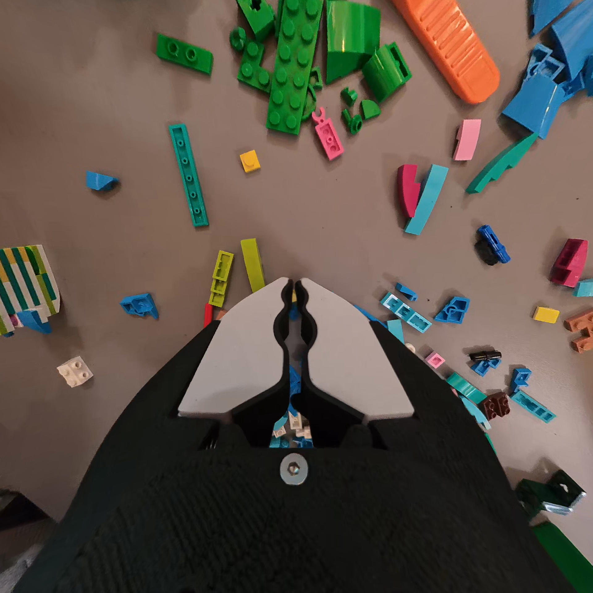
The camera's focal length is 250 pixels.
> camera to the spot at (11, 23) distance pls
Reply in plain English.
The scene depth at the spot at (11, 23) is 11.3 centimeters.
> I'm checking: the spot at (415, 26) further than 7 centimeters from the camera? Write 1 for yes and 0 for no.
1
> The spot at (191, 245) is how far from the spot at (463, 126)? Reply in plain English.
The straight-line distance between the spot at (463, 126) and the spot at (191, 245) is 14.9 centimeters.
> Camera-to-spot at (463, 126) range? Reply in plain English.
The distance from the camera to the spot at (463, 126) is 11.7 centimeters.
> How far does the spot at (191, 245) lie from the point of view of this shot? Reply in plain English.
The distance between the lens and the spot at (191, 245) is 14.2 centimeters.
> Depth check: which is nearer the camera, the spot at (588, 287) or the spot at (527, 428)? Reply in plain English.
For the spot at (588, 287) versus the spot at (527, 428), closer to the camera is the spot at (588, 287).
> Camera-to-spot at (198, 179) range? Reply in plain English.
Relative to the camera, the spot at (198, 179) sits at a depth of 13.1 centimeters.
